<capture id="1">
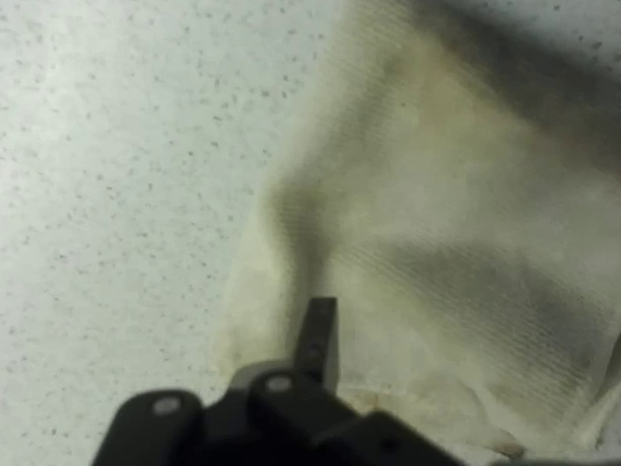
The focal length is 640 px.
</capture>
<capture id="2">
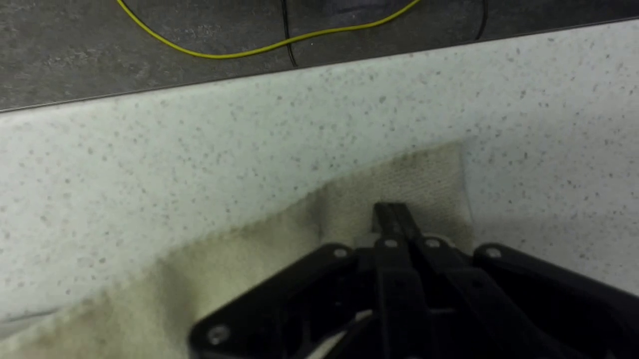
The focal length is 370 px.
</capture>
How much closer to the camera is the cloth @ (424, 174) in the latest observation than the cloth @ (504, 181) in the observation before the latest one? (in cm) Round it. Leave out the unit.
3
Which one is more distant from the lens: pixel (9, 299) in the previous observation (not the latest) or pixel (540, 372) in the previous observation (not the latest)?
pixel (9, 299) in the previous observation (not the latest)
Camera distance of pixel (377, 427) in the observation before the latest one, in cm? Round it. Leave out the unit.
10
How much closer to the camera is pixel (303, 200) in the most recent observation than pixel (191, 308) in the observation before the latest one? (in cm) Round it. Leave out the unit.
9
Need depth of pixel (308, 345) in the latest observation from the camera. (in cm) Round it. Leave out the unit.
11
